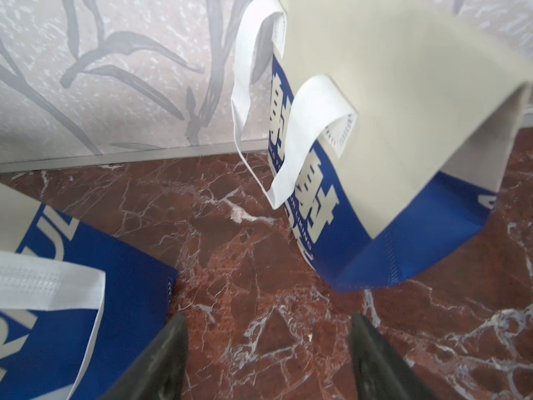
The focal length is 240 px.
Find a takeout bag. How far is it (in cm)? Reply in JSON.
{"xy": [402, 95], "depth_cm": 8.3}
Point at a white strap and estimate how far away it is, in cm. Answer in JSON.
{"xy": [322, 106], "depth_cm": 11.2}
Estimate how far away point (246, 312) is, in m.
0.287
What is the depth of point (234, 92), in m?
0.224
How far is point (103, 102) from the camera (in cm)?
38.1
